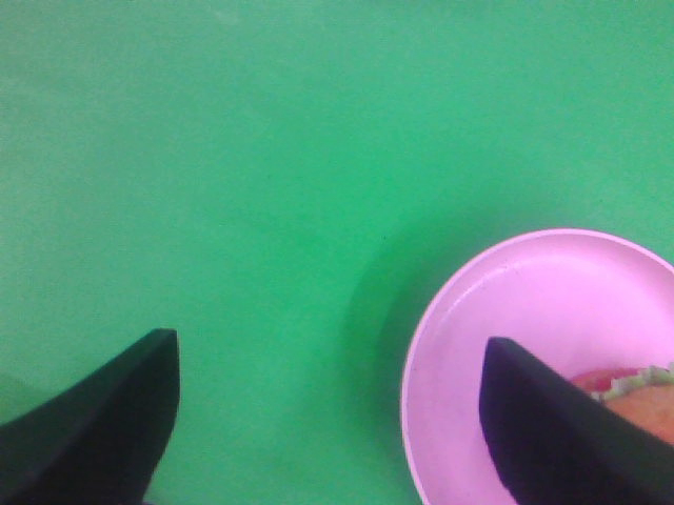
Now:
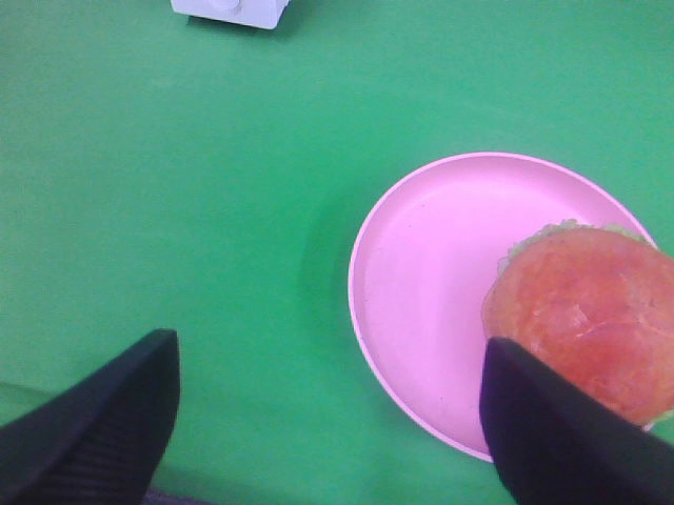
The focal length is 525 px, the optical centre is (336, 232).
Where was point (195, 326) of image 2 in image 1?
[219, 353]
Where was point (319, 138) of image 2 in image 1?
[402, 143]
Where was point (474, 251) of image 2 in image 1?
[545, 335]
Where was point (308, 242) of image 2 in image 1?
[363, 276]
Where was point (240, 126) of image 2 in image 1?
[312, 103]
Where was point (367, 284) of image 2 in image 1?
[420, 349]
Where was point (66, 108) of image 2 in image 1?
[102, 23]
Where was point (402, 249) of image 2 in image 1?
[468, 316]
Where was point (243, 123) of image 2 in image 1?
[316, 100]
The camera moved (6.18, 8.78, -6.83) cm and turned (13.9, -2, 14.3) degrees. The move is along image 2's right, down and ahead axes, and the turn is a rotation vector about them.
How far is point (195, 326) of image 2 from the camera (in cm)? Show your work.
In image 1: (219, 353)
Lens distortion: small
Without the rotation = (219, 353) rotated by (-13.9, 2, -14.3) degrees = (281, 522)
Parallax in y = 522 − 326 = 196 px
Pixels from centre = 522 − 232 = 290 px
Depth = (focal length × move down − pixels from centre × move ahead) ÷ parallax = (525 × 8.78 − 290 × (-6.83)) ÷ 196 = (4609.5 − (-1980.7)) ÷ 196 = 6590.2 ÷ 196 = 33.6 cm
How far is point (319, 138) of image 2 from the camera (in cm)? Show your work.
In image 1: (402, 143)
Lens distortion: small
Without the rotation = (402, 143) rotated by (-13.9, 2, -14.3) degrees = (411, 254)
Parallax in y = 254 − 138 = 116 px
Pixels from centre = 254 − 232 = 22 px
Depth = (focal length × move down − pixels from centre × move ahead) ÷ parallax = (525 × 8.78 − 22 × (-6.83)) ÷ 116 = (4609.5 − (-150.26)) ÷ 116 = 4759.76 ÷ 116 = 41.0 cm
